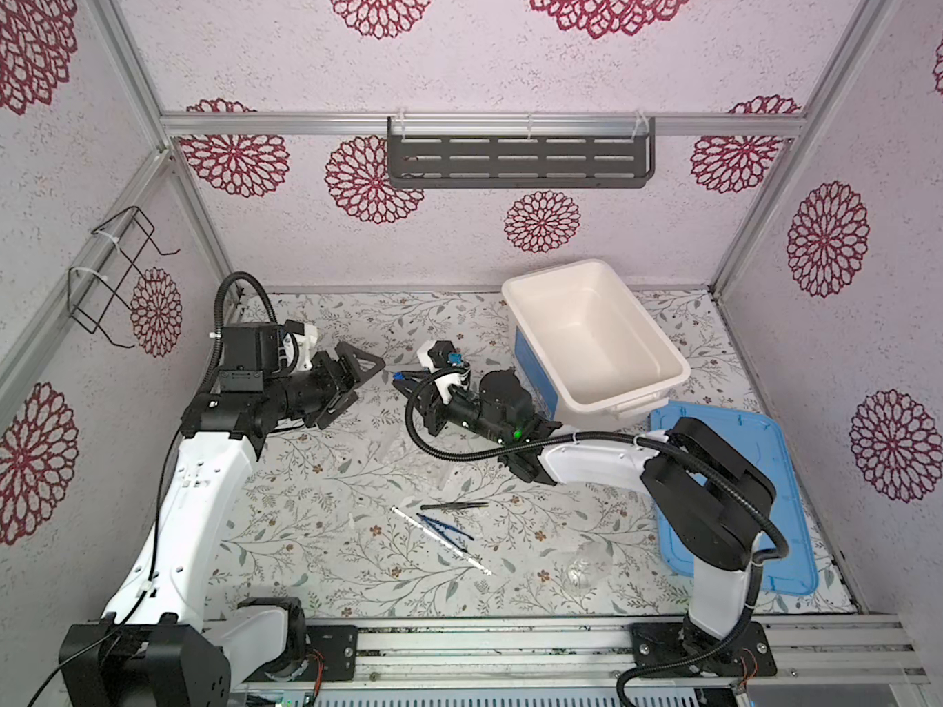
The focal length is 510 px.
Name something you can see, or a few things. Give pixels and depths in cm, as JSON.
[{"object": "white plastic bin", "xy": [595, 357], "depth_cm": 111.7}]
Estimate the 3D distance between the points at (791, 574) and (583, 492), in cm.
34.1
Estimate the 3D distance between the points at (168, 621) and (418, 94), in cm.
85.7
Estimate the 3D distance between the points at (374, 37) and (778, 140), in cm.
78.8
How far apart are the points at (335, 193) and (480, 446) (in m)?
0.603
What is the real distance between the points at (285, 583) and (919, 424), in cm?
99.3
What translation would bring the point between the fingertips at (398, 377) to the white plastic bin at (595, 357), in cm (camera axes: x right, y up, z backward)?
39.5, 2.1, -29.5
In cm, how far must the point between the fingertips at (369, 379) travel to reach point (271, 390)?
17.5
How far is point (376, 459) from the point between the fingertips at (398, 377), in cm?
22.1
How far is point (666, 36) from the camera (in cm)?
85.4
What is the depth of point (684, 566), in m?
0.831
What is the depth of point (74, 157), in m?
0.761
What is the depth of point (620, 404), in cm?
84.9
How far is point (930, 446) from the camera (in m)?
0.737
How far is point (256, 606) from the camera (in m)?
0.654
